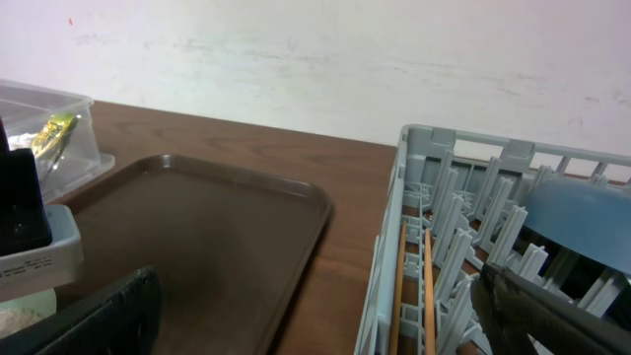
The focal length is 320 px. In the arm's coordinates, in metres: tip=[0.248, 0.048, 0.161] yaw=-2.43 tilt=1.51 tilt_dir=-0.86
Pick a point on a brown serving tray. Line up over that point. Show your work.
Brown serving tray: at (218, 222)
Going straight down, the gripper lands: below the picture
Error right in the picture ~ -0.109 m
Error up in the picture ~ 0.241 m
Picture right, in the arm's axes = (cos(yaw), sin(yaw)) = (cos(-2.43), sin(-2.43)) = (-0.757, -0.653)
Picture up, in the arm's axes = (-sin(yaw), cos(yaw)) = (0.653, -0.757)
Move = error right * picture right + error up * picture up = -0.109 * (-0.757, -0.653) + 0.241 * (0.653, -0.757) = (0.240, -0.111) m
Target = tip + move = (0.248, 0.048) + (0.240, -0.111) = (0.488, -0.063) m
Length of the move = sqrt(0.240**2 + (-0.111)**2) = 0.264 m
Lined up before moving (within 0.02 m)? 0.264 >= 0.02, so no
